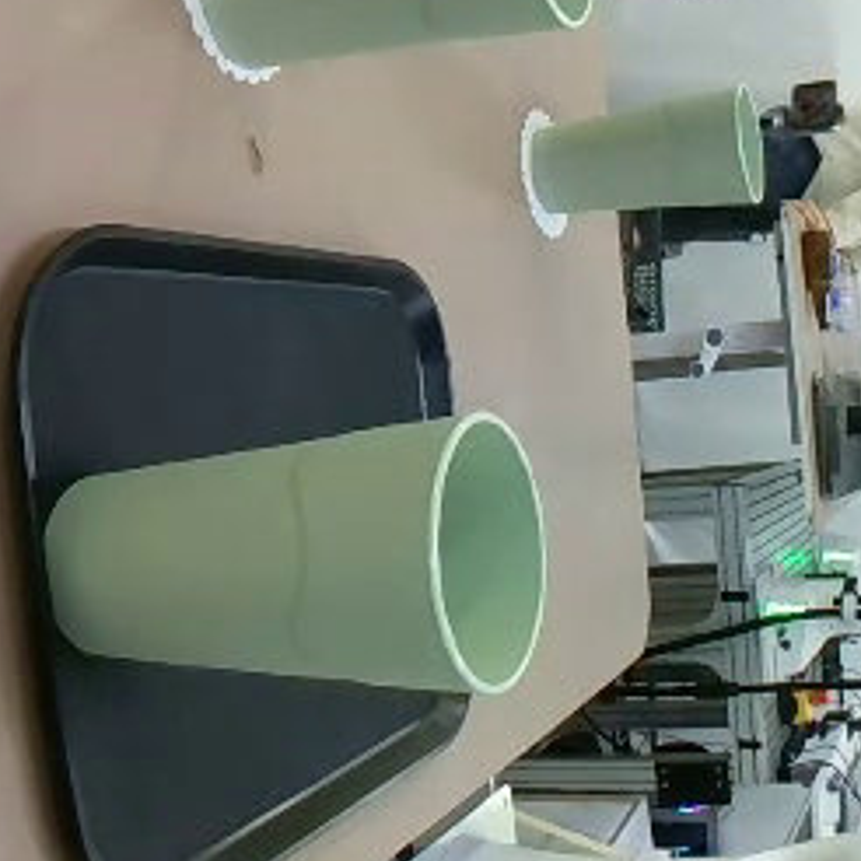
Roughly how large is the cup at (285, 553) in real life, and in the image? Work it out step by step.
Actual size ≈ 17.0 cm
Edges: (43, 553), (540, 553)
Size in pixels = 540 - 43 = 497 px
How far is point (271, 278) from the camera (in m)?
0.57
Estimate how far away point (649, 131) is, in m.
0.91
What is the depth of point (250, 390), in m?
0.56
